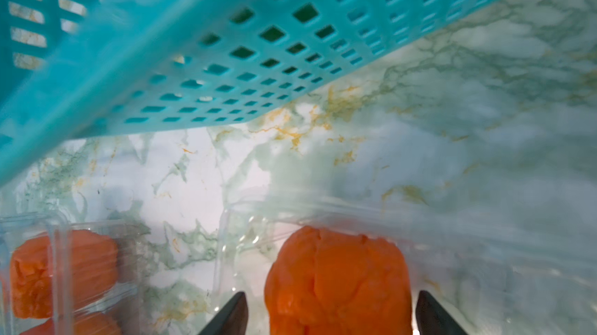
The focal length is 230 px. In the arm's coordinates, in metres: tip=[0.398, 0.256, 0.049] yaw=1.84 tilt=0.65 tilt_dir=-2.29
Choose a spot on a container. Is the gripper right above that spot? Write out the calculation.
Container: at (542, 295)
Going straight down, the gripper lands at: (325, 304)
Offset right in the picture ≈ 0.084 m
Offset up in the picture ≈ 0.002 m
Picture right, in the arm's axes = (cos(yaw), sin(yaw)) = (cos(1.84), sin(1.84)) = (-0.266, 0.964)
Picture up, in the arm's axes = (-sin(yaw), cos(yaw)) = (-0.964, -0.266)
Move = offset right × picture right + offset up × picture up = 0.084 × (-0.266, 0.964) + 0.002 × (-0.964, -0.266) = (-0.024, 0.080) m
New position = tip + move = (0.398, 0.256) + (-0.024, 0.080) = (0.374, 0.336) m
Length of the move = √((-0.024)² + 0.080²) = 0.084 m
Lined up (within 0.02 m)? 0.084 ≥ 0.02, so no
